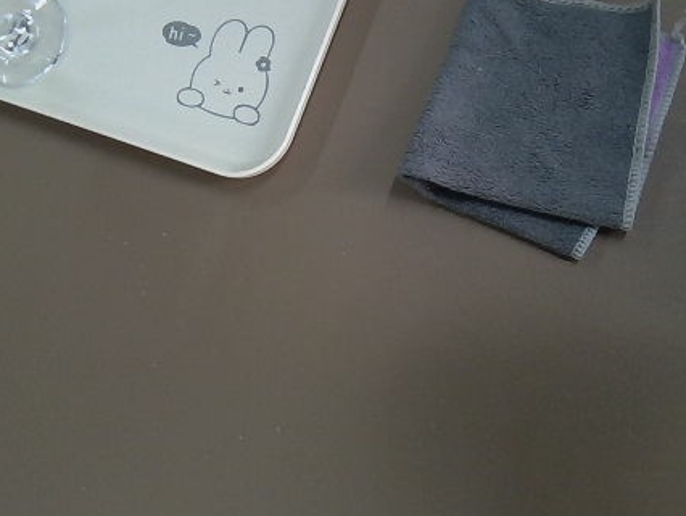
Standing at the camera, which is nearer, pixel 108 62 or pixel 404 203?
pixel 404 203

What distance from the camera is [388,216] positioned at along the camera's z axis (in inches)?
16.65

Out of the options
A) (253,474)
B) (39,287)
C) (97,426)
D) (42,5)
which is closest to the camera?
(253,474)

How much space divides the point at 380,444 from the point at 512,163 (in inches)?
6.58

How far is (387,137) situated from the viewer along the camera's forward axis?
43.1cm

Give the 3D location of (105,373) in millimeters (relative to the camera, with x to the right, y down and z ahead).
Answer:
(-143, 70, 458)

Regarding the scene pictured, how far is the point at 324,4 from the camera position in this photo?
0.457 meters

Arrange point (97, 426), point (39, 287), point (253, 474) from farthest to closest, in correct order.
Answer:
point (39, 287) → point (97, 426) → point (253, 474)

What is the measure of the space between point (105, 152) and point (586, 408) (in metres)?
0.331

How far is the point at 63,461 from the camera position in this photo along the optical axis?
455 millimetres

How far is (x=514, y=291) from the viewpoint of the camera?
39.5 cm

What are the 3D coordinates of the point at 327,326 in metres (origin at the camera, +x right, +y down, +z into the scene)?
(-0.009, 0.039, 0.422)

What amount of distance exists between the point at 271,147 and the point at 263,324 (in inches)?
4.17

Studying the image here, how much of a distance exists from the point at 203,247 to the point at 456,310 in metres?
0.158

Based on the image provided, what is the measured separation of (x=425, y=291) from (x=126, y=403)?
0.629 feet

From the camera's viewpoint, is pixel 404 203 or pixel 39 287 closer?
pixel 404 203

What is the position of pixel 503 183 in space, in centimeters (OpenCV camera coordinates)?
(8.6, -4.0, 39.6)

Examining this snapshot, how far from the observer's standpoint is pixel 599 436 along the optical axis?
1.213 feet

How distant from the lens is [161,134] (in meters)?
0.475

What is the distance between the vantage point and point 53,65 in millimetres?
508

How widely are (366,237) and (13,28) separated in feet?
0.960

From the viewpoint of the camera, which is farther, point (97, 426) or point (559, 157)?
point (97, 426)

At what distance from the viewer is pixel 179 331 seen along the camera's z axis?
17.65 inches
